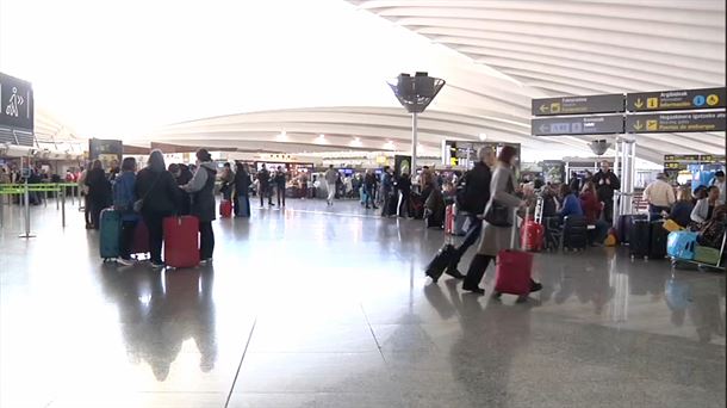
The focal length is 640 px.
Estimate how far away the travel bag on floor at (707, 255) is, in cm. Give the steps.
Edge pixels: (693, 252), (720, 258)
True size ≈ 39.0 cm
Size in the image = √((720 - 693)² + (258 - 252)²) = 28 px
Distance from the camera = focal length × true size / size in the image = 640 × 39.0 / 28 = 891.4 cm
